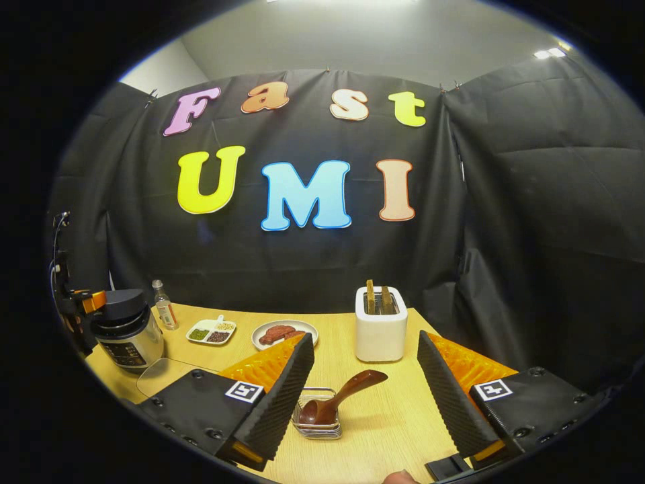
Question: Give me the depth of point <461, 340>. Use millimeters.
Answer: Approximately 748mm

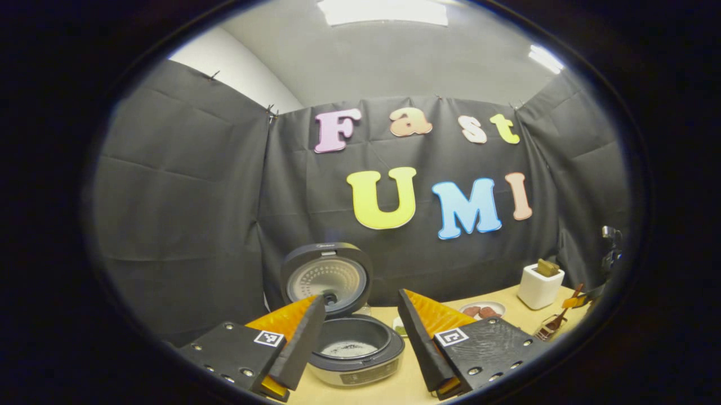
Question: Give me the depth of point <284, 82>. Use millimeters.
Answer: Approximately 2132mm

